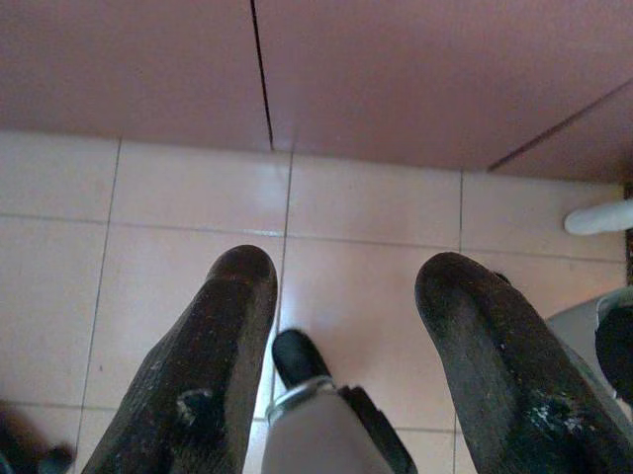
between pixel (571, 58) and pixel (295, 321) which is further from camera
Options: pixel (571, 58) | pixel (295, 321)
pixel (295, 321)
Quick one: depth of pixel (315, 64)?
Options: 66 cm | 39 cm
39 cm
Let me know the depth of pixel (77, 393).
Options: 62 cm | 113 cm | 34 cm
62 cm
Report the depth value at pixel (300, 334).
Options: 65 cm | 101 cm | 159 cm | 41 cm
65 cm
